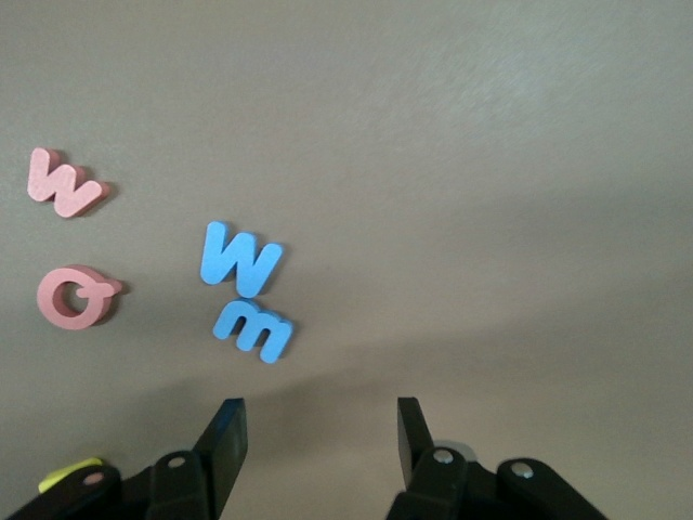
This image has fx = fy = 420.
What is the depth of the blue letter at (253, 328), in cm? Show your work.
Physical size ≈ 3.7 cm
Opposite edges: (221, 312), (285, 344)
Apparent size = √((285 - 221)² + (344 - 312)²) = 72 px
Distance = focal length × physical size / apparent size = 420 × 3.7 / 72 = 21.6 cm
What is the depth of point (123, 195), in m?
0.212
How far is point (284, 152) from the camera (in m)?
0.212
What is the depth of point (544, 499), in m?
0.093
